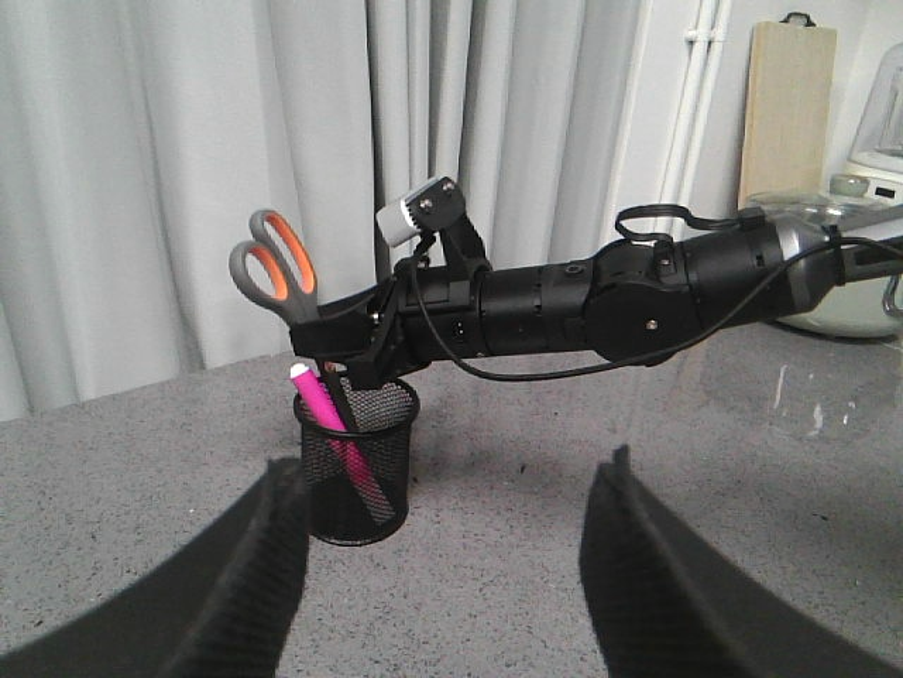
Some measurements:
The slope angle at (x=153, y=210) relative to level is 88°.
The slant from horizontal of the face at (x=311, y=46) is 89°.
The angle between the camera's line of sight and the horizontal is 26°.
